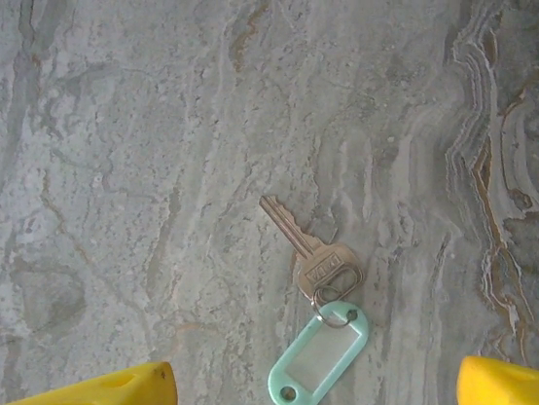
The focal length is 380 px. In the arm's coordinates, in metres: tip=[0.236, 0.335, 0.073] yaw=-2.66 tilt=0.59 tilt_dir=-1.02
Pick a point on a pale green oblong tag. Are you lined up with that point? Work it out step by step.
Pale green oblong tag: at (318, 363)
Where the gripper would land: (322, 346)
Error right in the image ≈ -0.001 m
Error up in the image ≈ -0.006 m
Image right, in the arm's axes = (cos(yaw), sin(yaw)) = (cos(-2.66), sin(-2.66)) = (-0.886, -0.463)
Image up, in the arm's axes = (-sin(yaw), cos(yaw)) = (0.463, -0.886)
Move = error right × image right + error up × image up = -0.001 × (-0.886, -0.463) + (-0.006) × (0.463, -0.886) = (-0.002, 0.006) m
New position = tip + move = (0.236, 0.335) + (-0.002, 0.006) = (0.234, 0.341) m
Length of the move = √((-0.002)² + 0.006²) = 0.006 m
Lined up (within 0.02 m)? 0.006 < 0.02, so yes
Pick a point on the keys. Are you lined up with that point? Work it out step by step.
Keys: at (309, 261)
Where the gripper would land: (322, 346)
Error right in the image ≈ -0.004 m
Error up in the image ≈ 0.034 m
Image right, in the arm's axes = (cos(yaw), sin(yaw)) = (cos(-2.66), sin(-2.66)) = (-0.886, -0.463)
Image up, in the arm's axes = (-sin(yaw), cos(yaw)) = (0.463, -0.886)
Move = error right × image right + error up × image up = -0.004 × (-0.886, -0.463) + 0.034 × (0.463, -0.886) = (0.019, -0.028) m
New position = tip + move = (0.236, 0.335) + (0.019, -0.028) = (0.255, 0.307) m
Length of the move = √(0.019² + (-0.028)²) = 0.034 m
Lined up (within 0.02 m)? 0.034 ≥ 0.02, so no
